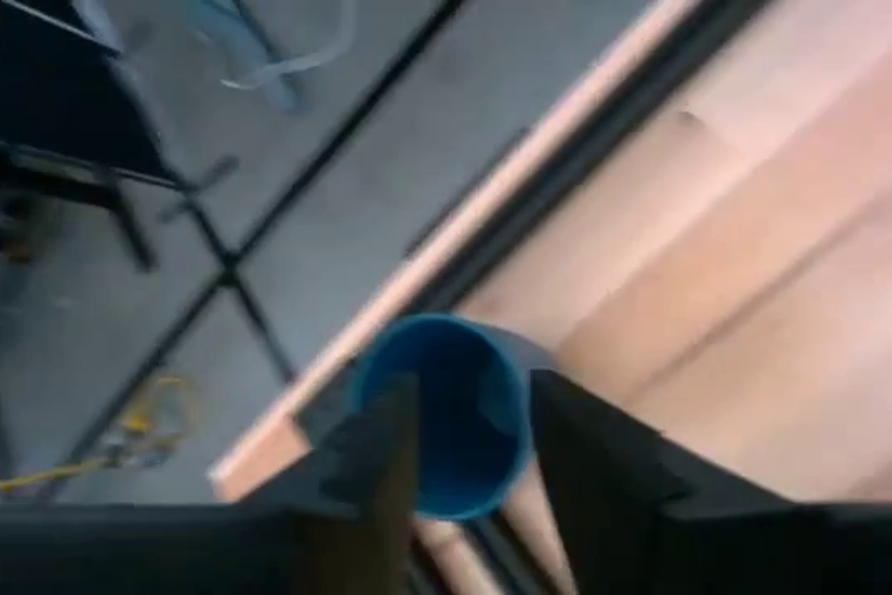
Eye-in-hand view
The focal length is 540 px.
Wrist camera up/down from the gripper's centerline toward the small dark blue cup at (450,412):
down
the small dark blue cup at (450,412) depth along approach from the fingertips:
14.8 cm
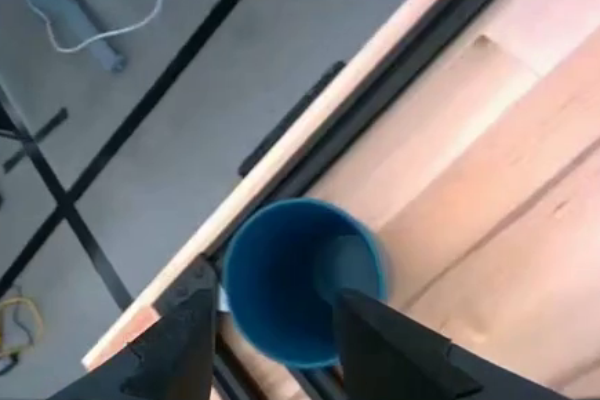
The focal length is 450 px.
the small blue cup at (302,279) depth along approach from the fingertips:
16.9 cm
